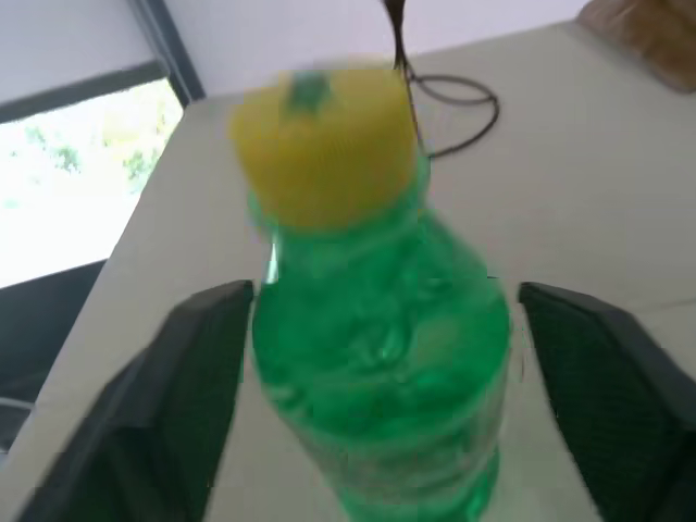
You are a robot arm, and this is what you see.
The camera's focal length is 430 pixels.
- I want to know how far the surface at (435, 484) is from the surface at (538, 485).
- 0.076 m
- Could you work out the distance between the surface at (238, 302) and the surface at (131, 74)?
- 0.690 m
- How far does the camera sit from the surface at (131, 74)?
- 0.635 m
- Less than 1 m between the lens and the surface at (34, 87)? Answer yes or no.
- Yes
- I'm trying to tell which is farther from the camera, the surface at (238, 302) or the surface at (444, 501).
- The surface at (444, 501)
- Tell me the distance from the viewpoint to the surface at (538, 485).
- 0.163 m
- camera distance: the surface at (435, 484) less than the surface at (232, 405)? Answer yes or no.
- No
